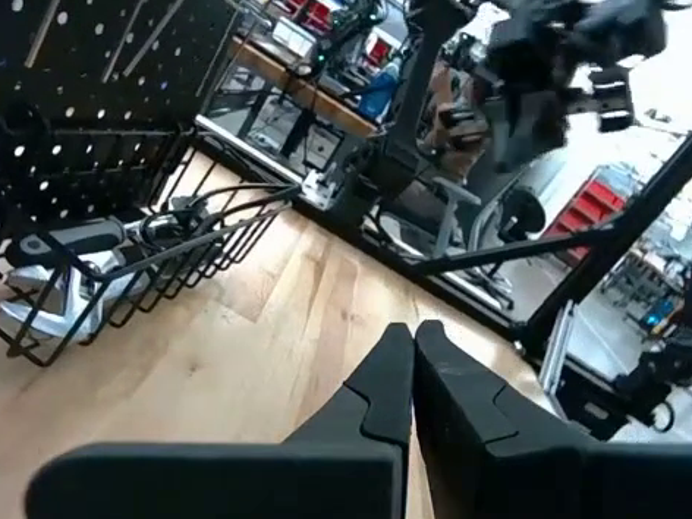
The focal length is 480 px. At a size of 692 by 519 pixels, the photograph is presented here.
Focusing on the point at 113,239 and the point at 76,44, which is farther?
the point at 113,239

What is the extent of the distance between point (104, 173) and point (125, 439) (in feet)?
0.642

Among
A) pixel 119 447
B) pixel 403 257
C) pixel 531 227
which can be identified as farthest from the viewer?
pixel 531 227

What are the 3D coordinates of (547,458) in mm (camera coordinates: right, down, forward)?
(19, 18, 42)

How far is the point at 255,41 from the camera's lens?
6.707ft

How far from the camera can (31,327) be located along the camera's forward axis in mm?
271

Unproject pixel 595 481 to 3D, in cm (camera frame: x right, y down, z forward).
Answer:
(1.9, 1.7, 3.5)

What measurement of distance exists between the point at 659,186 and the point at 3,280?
2.449 feet

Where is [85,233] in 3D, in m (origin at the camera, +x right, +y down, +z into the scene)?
(-0.166, -0.016, 0.312)

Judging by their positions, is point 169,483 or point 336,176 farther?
point 336,176

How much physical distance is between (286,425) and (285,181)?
498 mm

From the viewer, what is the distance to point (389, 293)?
64.4cm

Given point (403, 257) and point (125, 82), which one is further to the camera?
point (403, 257)

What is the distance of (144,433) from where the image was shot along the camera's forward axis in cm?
26.4

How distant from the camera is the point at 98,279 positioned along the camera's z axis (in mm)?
248

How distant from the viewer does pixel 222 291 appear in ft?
1.388

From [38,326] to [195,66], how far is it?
219 mm

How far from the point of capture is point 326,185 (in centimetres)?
80.5

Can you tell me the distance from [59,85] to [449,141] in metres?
0.367

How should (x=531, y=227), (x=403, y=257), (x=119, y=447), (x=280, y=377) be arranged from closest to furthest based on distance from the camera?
(x=119, y=447), (x=280, y=377), (x=403, y=257), (x=531, y=227)

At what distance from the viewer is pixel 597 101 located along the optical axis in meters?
0.405

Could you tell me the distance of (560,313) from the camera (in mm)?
728

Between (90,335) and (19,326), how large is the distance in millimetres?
35
